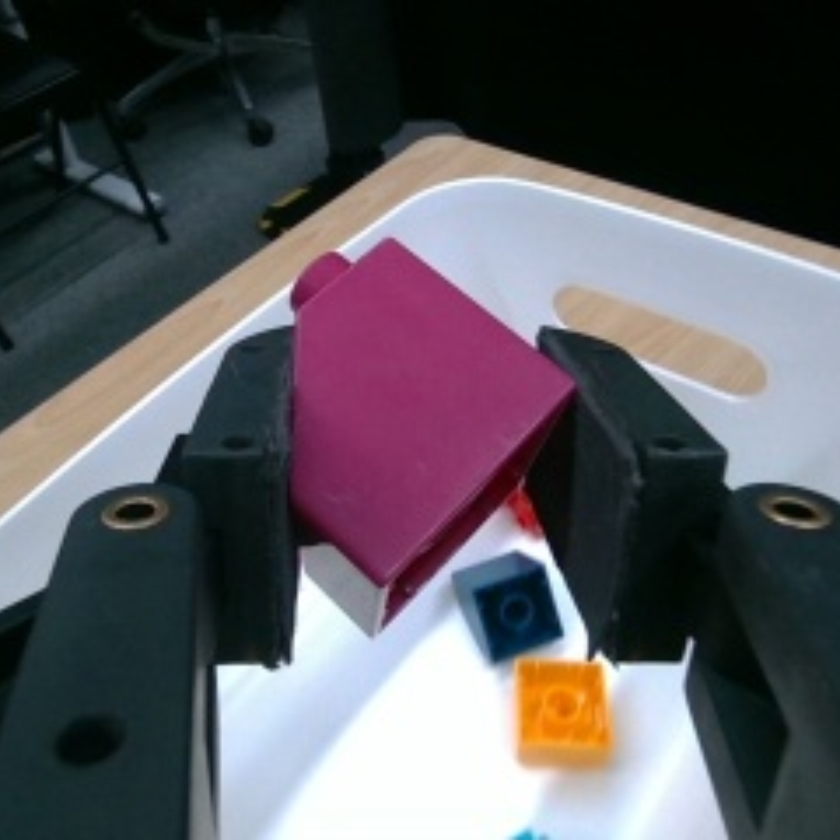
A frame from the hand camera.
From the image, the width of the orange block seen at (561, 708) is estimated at 3.2 centimetres.
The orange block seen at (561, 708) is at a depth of 27.4 centimetres.
